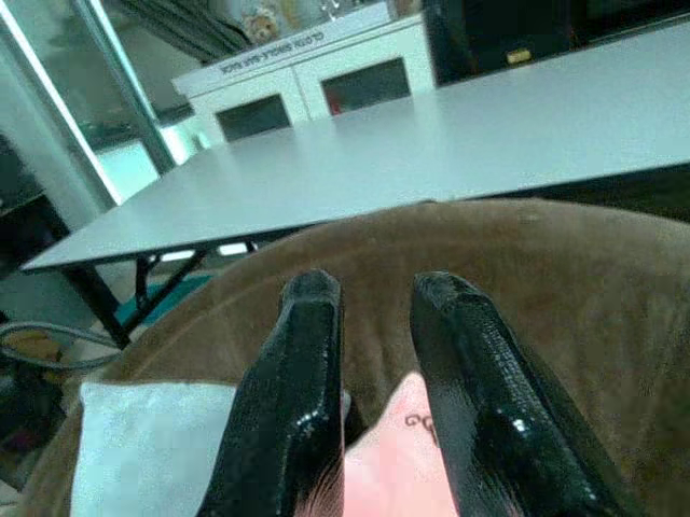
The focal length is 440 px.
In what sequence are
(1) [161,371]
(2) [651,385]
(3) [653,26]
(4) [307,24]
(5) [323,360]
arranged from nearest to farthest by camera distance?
1. (5) [323,360]
2. (2) [651,385]
3. (1) [161,371]
4. (3) [653,26]
5. (4) [307,24]

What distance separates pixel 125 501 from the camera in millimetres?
346

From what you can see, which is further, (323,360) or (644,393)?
(644,393)

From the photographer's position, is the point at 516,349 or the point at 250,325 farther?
the point at 250,325

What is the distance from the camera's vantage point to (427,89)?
3.490ft

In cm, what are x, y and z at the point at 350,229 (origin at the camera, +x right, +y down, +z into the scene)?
(0.6, -2.9, 51.5)

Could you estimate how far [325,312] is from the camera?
7.3cm

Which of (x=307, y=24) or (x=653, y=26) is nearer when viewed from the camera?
(x=653, y=26)

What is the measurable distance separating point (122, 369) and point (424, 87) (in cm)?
90.4

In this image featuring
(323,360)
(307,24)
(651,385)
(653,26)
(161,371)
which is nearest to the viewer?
(323,360)

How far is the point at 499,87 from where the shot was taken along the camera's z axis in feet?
3.031

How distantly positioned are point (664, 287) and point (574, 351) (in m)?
0.086

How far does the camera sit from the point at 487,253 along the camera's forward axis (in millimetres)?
427

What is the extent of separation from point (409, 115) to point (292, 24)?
1.959 ft

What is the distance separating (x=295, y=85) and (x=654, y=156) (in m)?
0.877

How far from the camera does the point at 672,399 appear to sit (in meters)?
0.326

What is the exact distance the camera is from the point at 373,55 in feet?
3.429

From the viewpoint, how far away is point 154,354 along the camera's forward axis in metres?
0.504

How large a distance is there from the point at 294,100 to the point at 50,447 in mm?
952

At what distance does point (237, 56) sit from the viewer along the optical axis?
3.759 ft

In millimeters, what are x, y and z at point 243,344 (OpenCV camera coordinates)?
(-115, 100, 490)

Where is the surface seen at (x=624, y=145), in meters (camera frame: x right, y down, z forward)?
(0.335, -0.131, 0.522)

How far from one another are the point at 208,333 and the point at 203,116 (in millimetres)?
943
